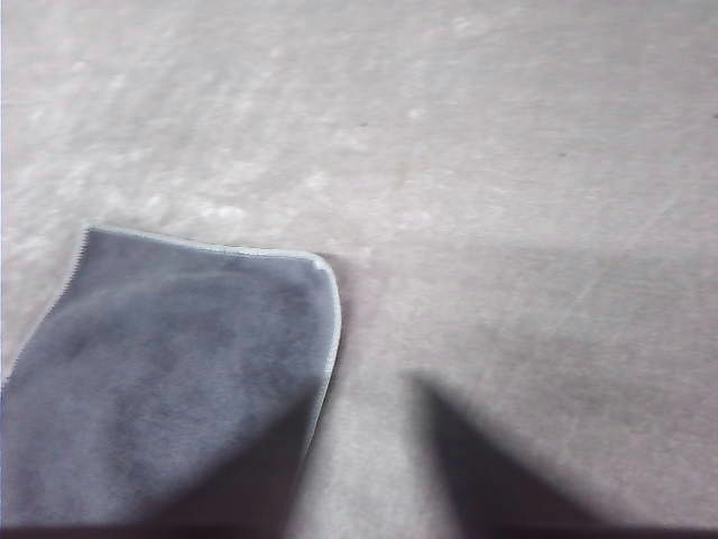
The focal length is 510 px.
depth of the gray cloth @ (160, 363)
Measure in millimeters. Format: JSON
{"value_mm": 335}

